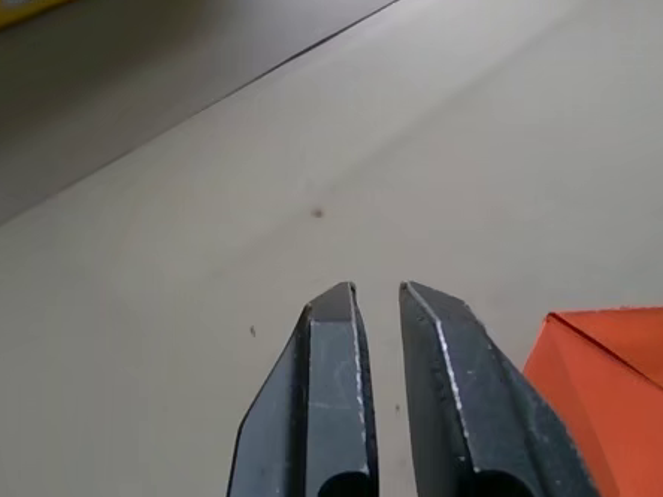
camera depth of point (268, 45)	9.3 in.
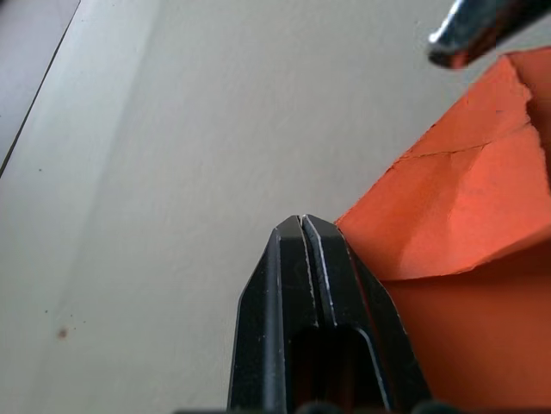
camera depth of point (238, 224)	4.4 in.
